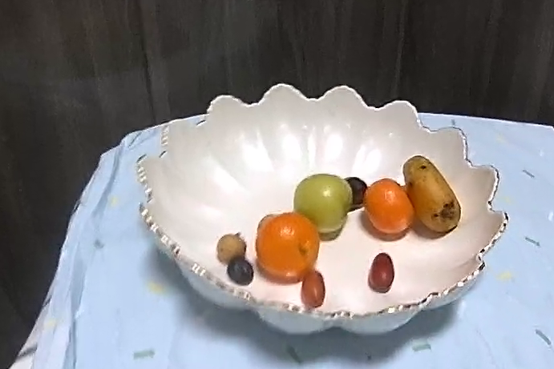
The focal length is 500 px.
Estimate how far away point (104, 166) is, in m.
0.496
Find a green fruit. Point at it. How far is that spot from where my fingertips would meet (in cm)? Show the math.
Where the fingertips would meet: at (231, 368), depth ≈ 13.1 cm
Green fruit: at (325, 197), depth ≈ 37.7 cm
Ahead = object depth − fingertip depth = 37.7 − 13.1 = 24.6 cm
Right of the fingertips ≈ 7.2 cm
Down from the fingertips ≈ -6.8 cm
Total distance = √(ahead² + right² + down²) = √(24.6² + 7.2² + (-6.8)²) = 26.5 cm
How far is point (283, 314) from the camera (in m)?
0.273
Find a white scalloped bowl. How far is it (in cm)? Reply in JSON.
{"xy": [222, 171], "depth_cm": 44.6}
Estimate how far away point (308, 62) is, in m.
0.676
